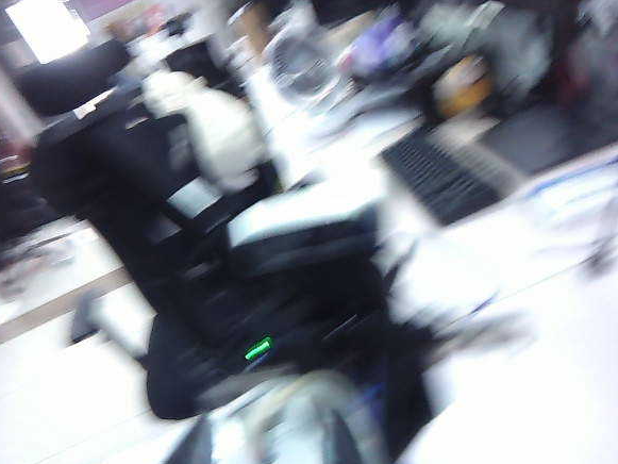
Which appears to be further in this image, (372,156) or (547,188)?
(372,156)

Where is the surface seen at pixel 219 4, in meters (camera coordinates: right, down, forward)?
(-0.757, -1.927, 4.120)

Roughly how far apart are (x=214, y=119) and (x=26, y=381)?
69.00 inches

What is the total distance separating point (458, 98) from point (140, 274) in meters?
0.833

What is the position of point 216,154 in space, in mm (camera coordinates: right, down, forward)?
(-395, -330, 2071)

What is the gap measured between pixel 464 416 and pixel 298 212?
38.2 cm

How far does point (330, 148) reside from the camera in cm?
130.6

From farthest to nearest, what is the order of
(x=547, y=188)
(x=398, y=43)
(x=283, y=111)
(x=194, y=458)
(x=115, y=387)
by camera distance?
1. (x=115, y=387)
2. (x=283, y=111)
3. (x=398, y=43)
4. (x=547, y=188)
5. (x=194, y=458)

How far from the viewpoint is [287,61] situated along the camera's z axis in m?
1.339

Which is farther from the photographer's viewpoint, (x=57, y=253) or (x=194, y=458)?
(x=57, y=253)

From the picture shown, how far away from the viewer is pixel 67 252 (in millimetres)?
3481

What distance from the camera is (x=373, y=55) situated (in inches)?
49.83

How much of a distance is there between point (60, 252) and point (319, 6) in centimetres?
286.4

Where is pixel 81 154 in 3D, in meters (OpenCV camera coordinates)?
(-0.187, -0.063, 0.402)

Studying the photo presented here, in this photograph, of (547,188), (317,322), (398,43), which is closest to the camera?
(317,322)

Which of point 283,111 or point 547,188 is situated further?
point 283,111

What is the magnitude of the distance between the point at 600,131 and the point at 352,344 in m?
0.768

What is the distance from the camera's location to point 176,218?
1.296 feet

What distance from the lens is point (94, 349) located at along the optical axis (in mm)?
2581

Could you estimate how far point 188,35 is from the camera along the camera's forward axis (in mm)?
3863

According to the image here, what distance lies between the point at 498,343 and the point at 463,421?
109 mm

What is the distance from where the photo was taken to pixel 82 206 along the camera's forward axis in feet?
1.430

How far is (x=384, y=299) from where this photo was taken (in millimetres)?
250
